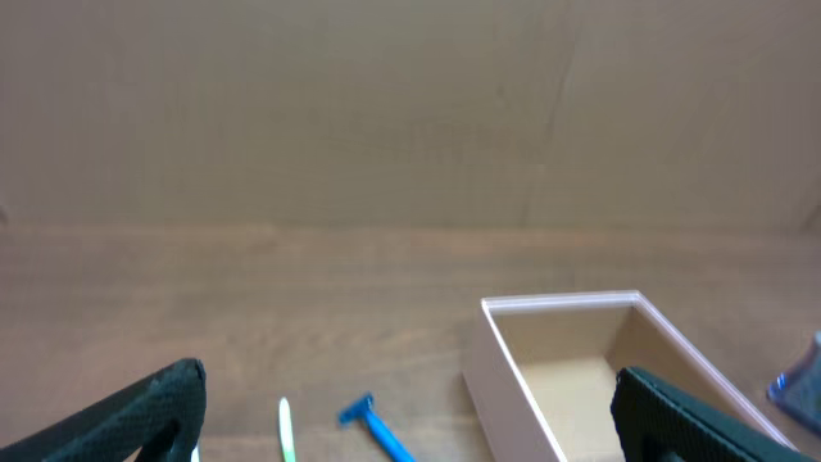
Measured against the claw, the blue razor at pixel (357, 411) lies left.
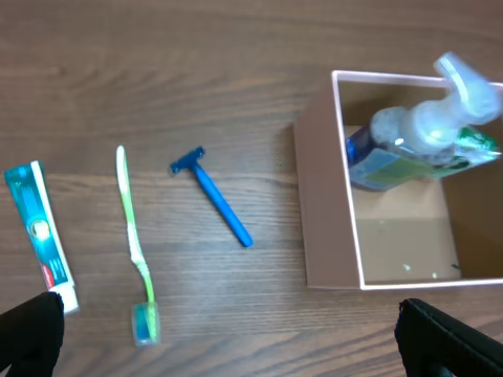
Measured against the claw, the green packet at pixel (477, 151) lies right.
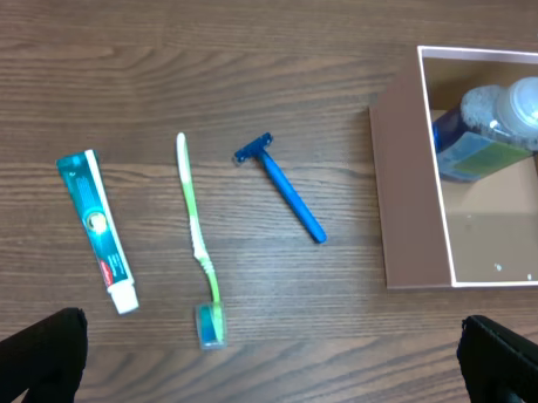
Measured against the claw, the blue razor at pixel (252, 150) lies left.
